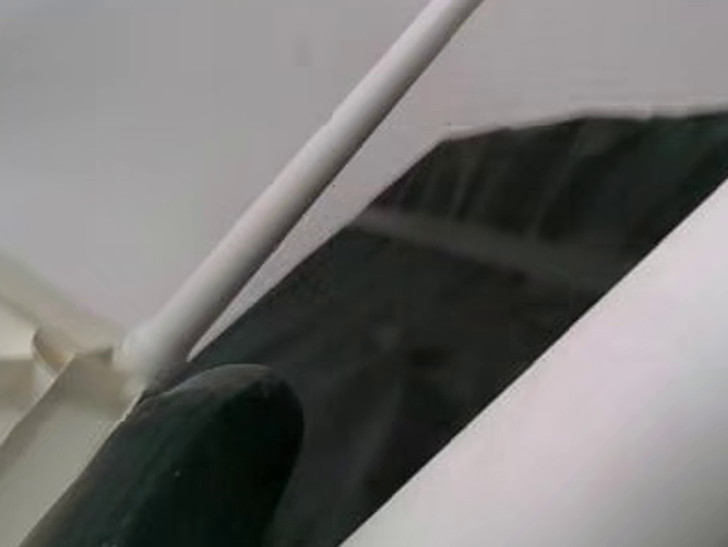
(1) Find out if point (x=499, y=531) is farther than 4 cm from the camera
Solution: Yes.
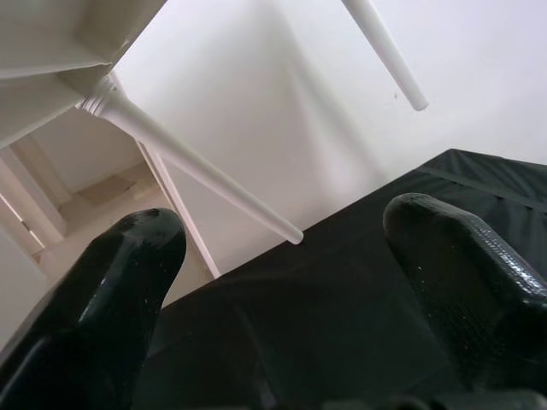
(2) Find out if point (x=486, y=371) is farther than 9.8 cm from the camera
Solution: No.
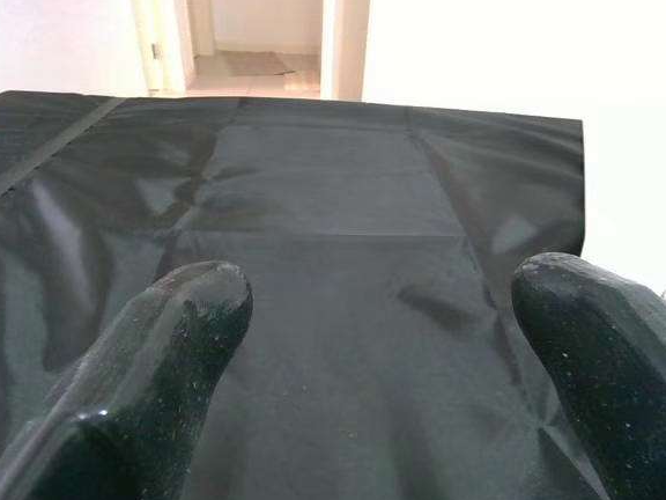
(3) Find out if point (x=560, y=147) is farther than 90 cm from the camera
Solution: No.
